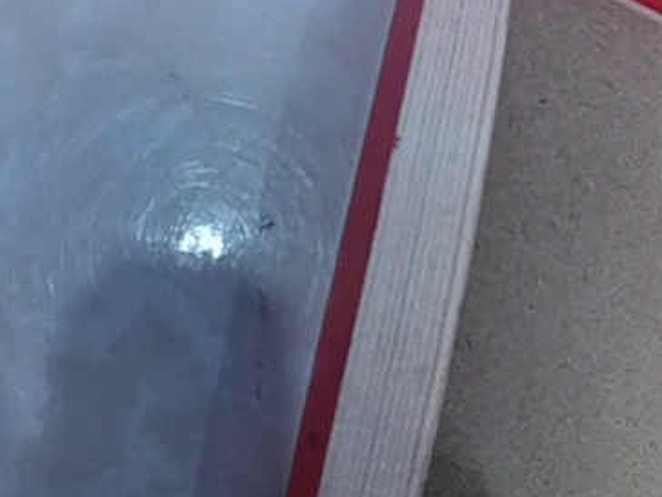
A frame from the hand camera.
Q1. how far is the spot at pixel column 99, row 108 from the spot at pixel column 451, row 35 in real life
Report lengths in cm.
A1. 6.1 cm.

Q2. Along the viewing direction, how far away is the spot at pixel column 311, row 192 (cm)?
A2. 10.7 cm.

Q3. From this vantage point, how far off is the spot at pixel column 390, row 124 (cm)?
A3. 10.2 cm.

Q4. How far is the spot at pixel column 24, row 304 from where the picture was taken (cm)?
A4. 9.5 cm.

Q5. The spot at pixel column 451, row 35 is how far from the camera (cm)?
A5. 10.4 cm.

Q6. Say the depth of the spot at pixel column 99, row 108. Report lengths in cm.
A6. 10.1 cm.

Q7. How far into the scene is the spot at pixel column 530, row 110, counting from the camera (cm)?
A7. 11.4 cm.

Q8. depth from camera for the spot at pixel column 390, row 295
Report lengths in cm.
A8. 9.7 cm.

